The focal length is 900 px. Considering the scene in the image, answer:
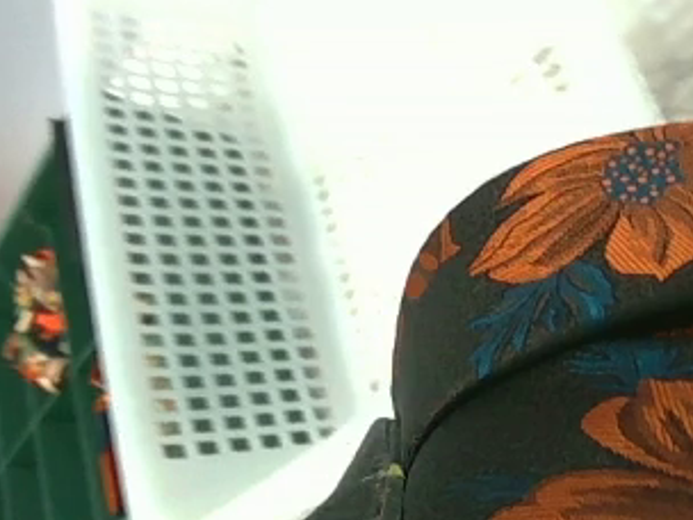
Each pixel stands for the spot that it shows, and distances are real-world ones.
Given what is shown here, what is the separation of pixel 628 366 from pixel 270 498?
0.21 metres

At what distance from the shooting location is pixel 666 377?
0.10 metres

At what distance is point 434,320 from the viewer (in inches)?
4.68

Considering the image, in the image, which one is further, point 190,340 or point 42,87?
point 42,87

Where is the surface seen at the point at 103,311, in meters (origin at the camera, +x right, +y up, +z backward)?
(-0.104, -0.023, -0.402)

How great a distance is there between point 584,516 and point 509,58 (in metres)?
0.30

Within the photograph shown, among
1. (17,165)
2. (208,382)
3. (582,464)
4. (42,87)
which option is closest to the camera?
(582,464)

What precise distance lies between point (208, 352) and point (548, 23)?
0.20 meters

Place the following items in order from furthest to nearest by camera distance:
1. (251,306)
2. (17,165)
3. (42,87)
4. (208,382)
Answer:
(17,165), (42,87), (251,306), (208,382)

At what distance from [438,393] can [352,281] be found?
0.32 m

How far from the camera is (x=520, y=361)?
105 millimetres

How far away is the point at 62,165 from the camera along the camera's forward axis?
0.53 m

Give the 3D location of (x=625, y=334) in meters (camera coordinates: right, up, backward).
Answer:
(0.033, -0.009, -0.102)

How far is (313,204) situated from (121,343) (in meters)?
0.12

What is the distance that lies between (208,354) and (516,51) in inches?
7.30

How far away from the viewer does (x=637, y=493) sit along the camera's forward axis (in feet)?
0.30

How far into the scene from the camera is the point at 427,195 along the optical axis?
1.306 feet

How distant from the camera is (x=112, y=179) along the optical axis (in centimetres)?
43.6

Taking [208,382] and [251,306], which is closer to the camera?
[208,382]

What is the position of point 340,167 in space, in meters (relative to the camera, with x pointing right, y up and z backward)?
(-0.002, 0.045, -0.452)

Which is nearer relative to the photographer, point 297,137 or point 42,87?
point 297,137

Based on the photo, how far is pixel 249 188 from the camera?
0.46m

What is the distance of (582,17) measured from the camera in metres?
0.34
